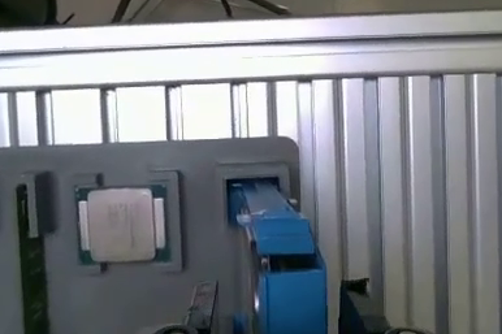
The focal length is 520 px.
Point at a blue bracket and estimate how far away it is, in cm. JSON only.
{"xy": [293, 315], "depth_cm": 15.5}
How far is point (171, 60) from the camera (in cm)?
31.2
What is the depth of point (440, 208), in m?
0.313
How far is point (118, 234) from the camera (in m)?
0.293
